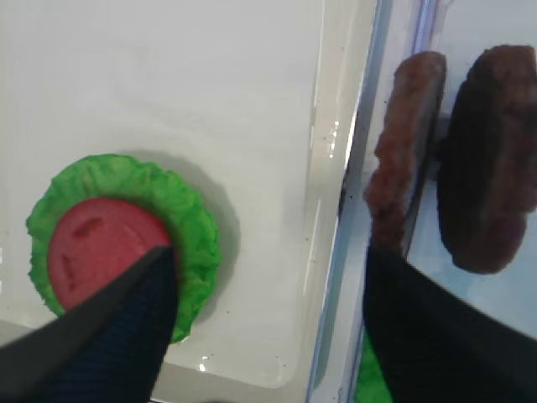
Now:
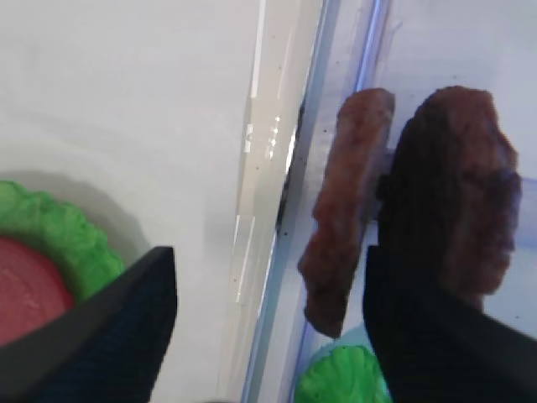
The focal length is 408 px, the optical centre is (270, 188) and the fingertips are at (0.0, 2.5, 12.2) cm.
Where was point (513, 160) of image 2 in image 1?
out of view
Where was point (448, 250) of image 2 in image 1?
[492, 176]
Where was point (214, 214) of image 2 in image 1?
[288, 184]
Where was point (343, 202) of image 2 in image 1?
[400, 140]
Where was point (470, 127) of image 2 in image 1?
[510, 73]
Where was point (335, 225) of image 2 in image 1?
[394, 159]
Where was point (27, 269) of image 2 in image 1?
[141, 224]
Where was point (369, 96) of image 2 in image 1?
[422, 56]
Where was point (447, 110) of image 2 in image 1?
[492, 64]
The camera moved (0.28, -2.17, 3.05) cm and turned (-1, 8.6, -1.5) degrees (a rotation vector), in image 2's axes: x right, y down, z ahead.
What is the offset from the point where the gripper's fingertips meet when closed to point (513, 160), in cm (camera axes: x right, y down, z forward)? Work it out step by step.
In image 1: out of view, so can't triangulate
Depth by eye: about 11.0 cm
Right of the camera = (x - centre x) * depth / focal length = (513 - 270) * 11.0 / 408 = 6.6 cm
Down from the camera = (y - centre y) * depth / focal length = (160 - 188) * 11.0 / 408 = -0.8 cm
Offset = (right, down, depth) - fingertips = (6.6, -0.8, 11.0) - (0.0, 2.5, 12.2) = (6.6, -3.3, -1.2) cm
Between the fingers? no
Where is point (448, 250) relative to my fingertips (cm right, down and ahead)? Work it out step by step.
In image 1: (492, 176)
Lens distortion: small
Without the rotation = (492, 176) rotated by (1, -8.6, 1.5) degrees = (419, 175)
Shift in y = 175 - 250 = -75 px
Pixels from centre = 175 - 188 = -13 px
Depth = (focal length * move down - pixels from centre * move ahead) / shift = (408 * (-2.17) - (-13) * 3.05) / (-75) = (-885.36 - (-39.65)) / (-75) = -845.71 / (-75) = 11.3 cm
Right of the camera = (x - centre x) * depth / focal length = (448 - 270) * 11.3 / 408 = 4.9 cm
Down from the camera = (y - centre y) * depth / focal length = (250 - 188) * 11.3 / 408 = 1.7 cm
Offset = (right, down, depth) - fingertips = (4.9, 1.7, 11.3) - (0.0, 2.5, 12.2) = (4.9, -0.8, -0.9) cm
Between the fingers? maybe
